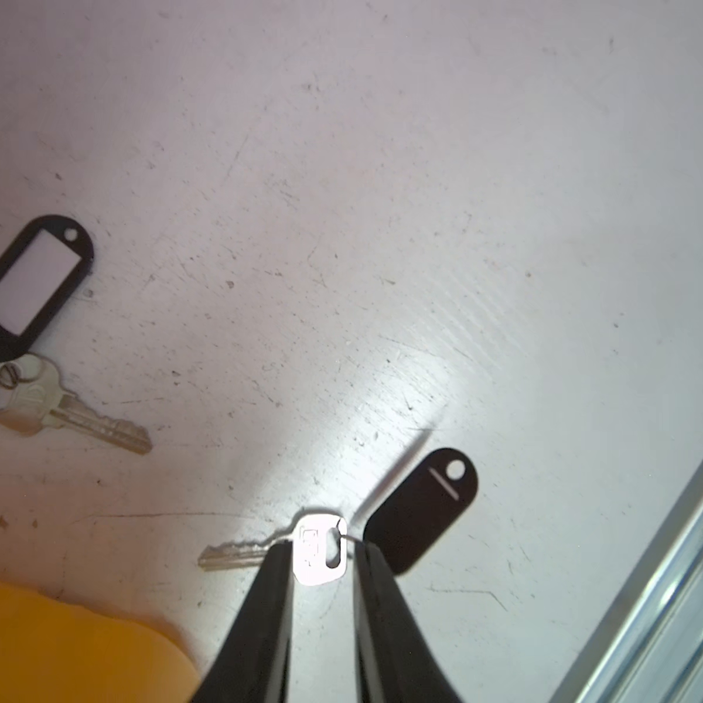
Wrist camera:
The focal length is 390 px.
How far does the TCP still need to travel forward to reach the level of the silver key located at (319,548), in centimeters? 3.6 cm
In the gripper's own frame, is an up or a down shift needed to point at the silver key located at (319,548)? down
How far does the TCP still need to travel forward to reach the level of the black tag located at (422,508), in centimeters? 4.7 cm
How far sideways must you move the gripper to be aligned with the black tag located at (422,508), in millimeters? right by 40 mm
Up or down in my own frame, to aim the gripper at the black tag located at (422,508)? down
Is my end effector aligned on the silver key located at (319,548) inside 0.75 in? no
